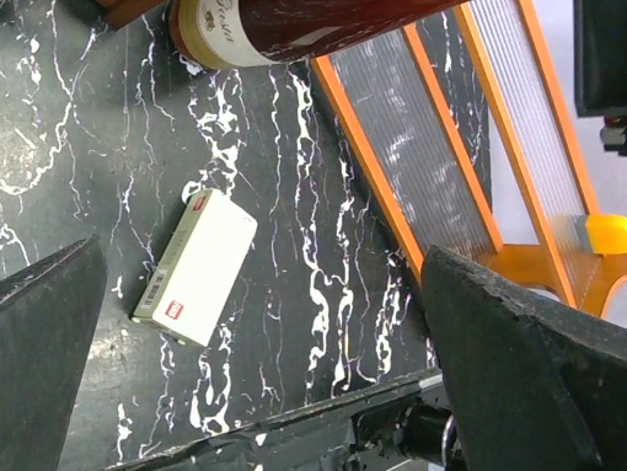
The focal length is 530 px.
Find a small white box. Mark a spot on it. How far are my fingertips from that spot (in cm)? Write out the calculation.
Where the fingertips would meet: pixel (259, 253), depth ≈ 14.9 cm
Small white box: pixel (181, 304), depth ≈ 39.6 cm
Forward = object depth − fingertip depth = 39.6 − 14.9 = 24.7 cm
Right of the fingertips ≈ -6.2 cm
Down from the fingertips ≈ 6.8 cm
Total distance = √(forward² + right² + down²) = √(24.7² + (-6.2)² + 6.8²) = 26.4 cm
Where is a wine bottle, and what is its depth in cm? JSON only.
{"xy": [294, 5], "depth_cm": 34.9}
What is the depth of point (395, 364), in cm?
61.9
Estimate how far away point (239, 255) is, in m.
0.43
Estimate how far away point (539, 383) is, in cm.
8.5
